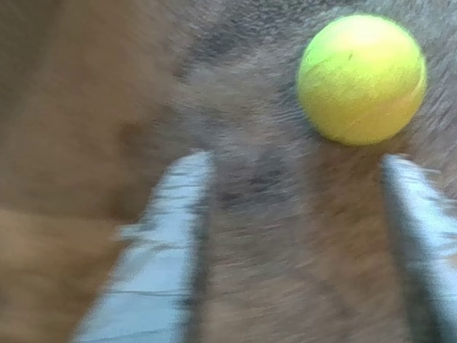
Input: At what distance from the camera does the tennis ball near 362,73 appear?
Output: ~22.4 cm
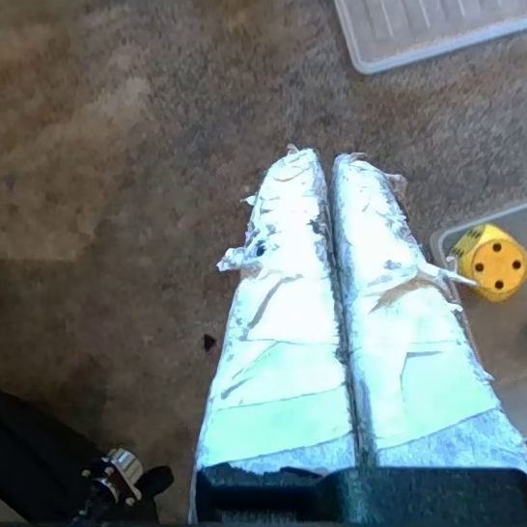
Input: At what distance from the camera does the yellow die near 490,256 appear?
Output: ~50.4 cm
